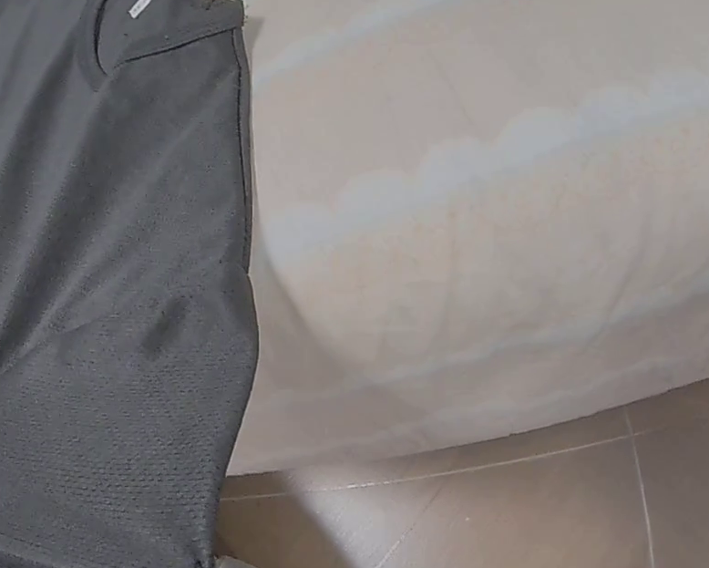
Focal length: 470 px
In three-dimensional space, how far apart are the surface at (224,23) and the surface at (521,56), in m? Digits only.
0.124

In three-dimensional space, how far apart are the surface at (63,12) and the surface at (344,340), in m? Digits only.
0.297

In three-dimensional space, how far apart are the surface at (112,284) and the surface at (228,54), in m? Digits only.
0.111

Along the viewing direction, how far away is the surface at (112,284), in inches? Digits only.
6.3

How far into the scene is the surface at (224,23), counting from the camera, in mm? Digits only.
194

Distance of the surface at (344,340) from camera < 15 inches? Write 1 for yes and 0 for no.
1

